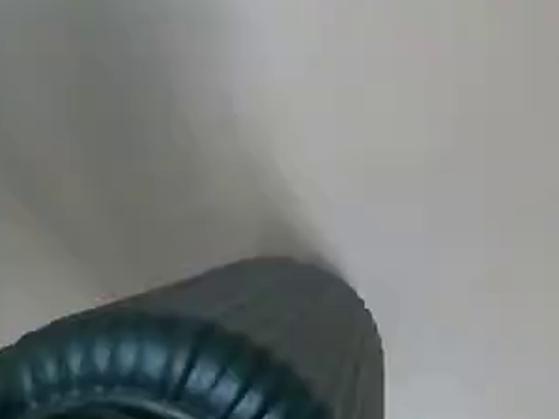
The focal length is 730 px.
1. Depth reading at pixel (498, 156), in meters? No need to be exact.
0.35 metres
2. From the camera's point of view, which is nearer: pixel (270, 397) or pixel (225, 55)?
pixel (270, 397)
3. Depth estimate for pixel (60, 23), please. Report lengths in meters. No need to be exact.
0.34 metres
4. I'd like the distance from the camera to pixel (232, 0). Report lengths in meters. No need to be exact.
0.35 metres
